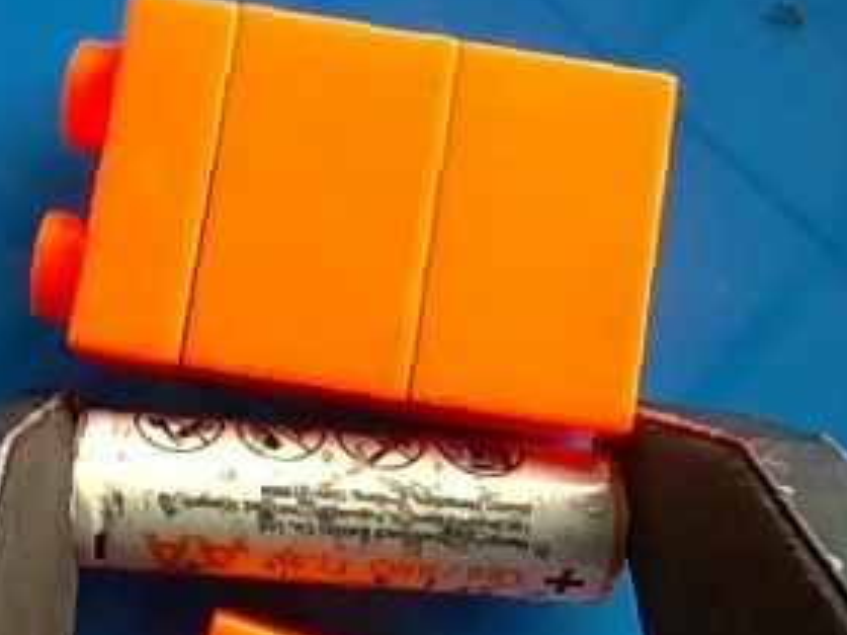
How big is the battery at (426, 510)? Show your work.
Actual size ≈ 4.5 cm
Endpoints: (72, 485), (624, 525)
Apparent size = √((624 - 72)² + (525 - 485)²) = 553 px
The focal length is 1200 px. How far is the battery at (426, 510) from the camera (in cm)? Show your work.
Depth = focal length · actual size / apparent size = 1200 · 4.5 / 553 = 9.8 cm
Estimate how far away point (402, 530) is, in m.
0.10
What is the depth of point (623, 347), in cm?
9.5
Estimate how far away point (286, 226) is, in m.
0.10
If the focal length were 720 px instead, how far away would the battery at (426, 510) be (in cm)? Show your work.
Depth = focal length · actual size / apparent size = 720 · 4.5 / 553 = 5.9 cm
